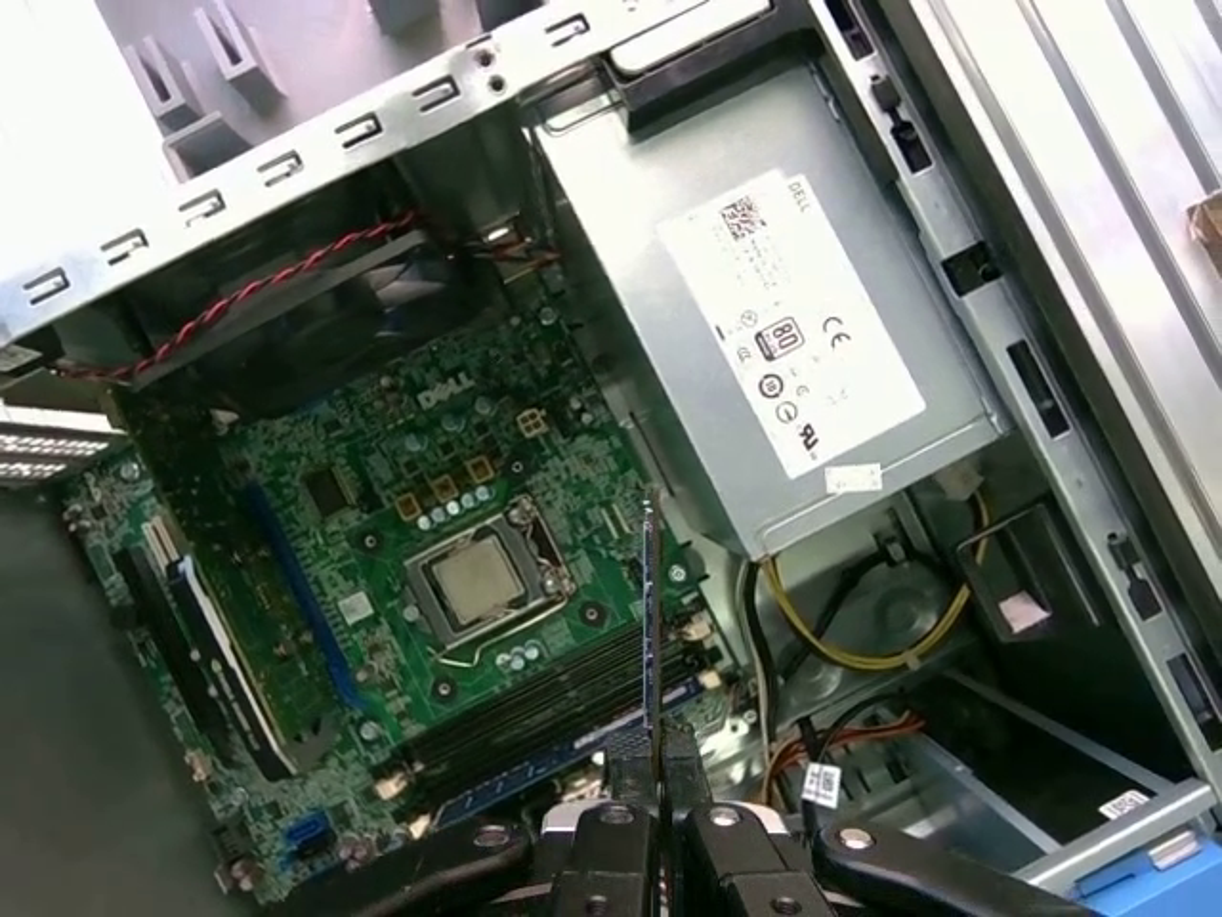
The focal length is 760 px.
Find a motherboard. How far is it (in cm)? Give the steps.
Location: (375, 593)
Opposite edges: (145, 669), (637, 459)
Span in the image = sqrt((637 - 145)^2 + (669 - 459)^2) = 535 px
Physical span ≈ 24.4 cm
Distance from the camera = focal length * physical span / span in the image = 760 * 24.4 / 535 = 34.7 cm
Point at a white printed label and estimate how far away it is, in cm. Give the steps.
Location: (808, 348)
Opposite edges: (726, 193), (859, 444)
Span in the image = sqrt((859 - 726)^2 + (444 - 193)^2) = 284 px
Physical span ≈ 7.8 cm
Distance from the camera = focal length * physical span / span in the image = 760 * 7.8 / 284 = 20.9 cm
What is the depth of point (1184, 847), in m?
0.198
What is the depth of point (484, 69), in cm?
19.4
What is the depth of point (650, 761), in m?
0.139
